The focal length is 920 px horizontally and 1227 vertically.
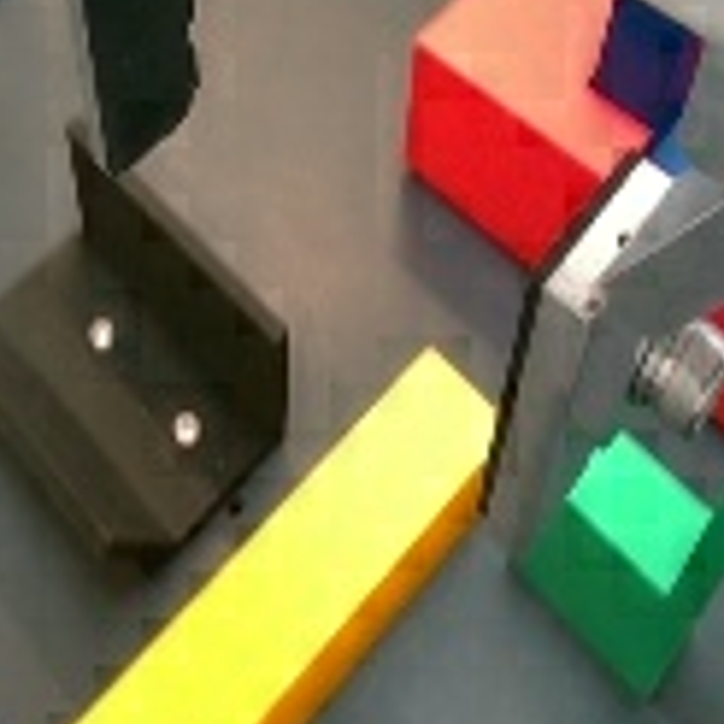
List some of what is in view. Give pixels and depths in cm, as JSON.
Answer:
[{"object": "fixture", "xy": [120, 373], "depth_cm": 36.0}]

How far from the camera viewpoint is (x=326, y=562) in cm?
29.3

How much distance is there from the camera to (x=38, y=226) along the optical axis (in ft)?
1.326

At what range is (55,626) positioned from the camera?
313 millimetres

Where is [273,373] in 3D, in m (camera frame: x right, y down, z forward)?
(-0.032, 0.003, 0.331)

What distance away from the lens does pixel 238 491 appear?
1.136ft

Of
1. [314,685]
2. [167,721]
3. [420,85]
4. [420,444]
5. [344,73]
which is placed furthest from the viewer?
[344,73]

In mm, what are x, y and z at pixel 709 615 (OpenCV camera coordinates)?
(124, 69, 339)

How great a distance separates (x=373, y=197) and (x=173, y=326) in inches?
4.33

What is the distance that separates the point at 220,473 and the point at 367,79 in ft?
0.633

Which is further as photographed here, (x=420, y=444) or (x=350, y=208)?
(x=350, y=208)

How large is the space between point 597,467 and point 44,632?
194 millimetres

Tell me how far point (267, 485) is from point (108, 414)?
2.58 inches

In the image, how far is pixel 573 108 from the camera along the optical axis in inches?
15.06

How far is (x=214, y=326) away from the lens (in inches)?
13.56

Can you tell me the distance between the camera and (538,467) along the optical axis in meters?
0.131

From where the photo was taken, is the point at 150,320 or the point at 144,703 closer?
the point at 144,703

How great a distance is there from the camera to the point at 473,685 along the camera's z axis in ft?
1.041
